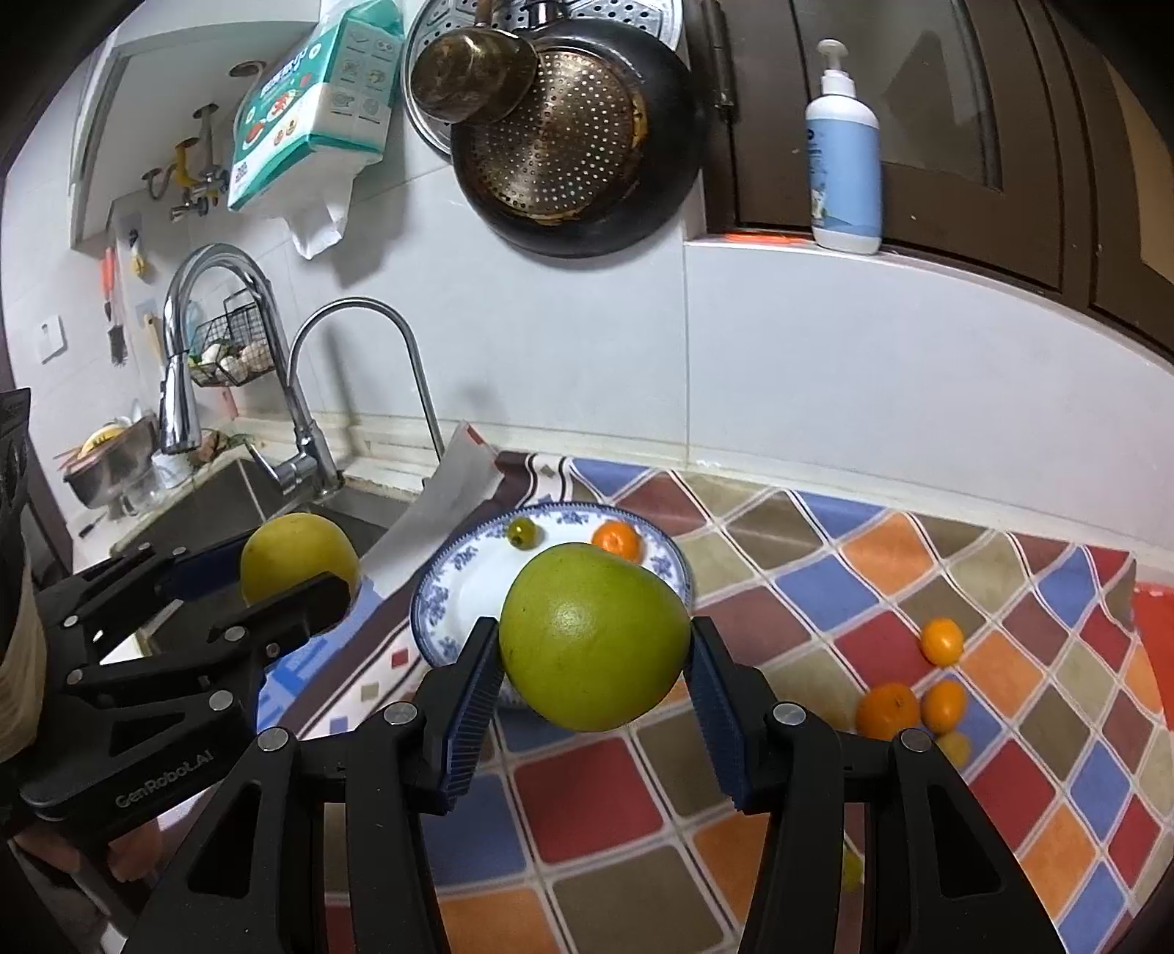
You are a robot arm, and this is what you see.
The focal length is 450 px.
Q1. If a sheet slid horizontally across the camera's lens and covered the brighter green fruit near 593,634 before the orange near 886,710, which side did it come in from, right or left?
A1. left

Q2. Would the orange near 886,710 be on the right or left hand side of a person looking over the camera's shoulder?
A2. right

Q3. Suppose a depth-based mist overlay is applied to the picture. Which of the brighter green fruit near 593,634 or the orange near 886,710 would be hidden more by the mist?
A3. the orange

Q4. In 'the orange near 886,710 is ___ the camera than the brighter green fruit near 593,634', which phrase, farther from or closer to, would make the sentence wrong?
A4. closer to

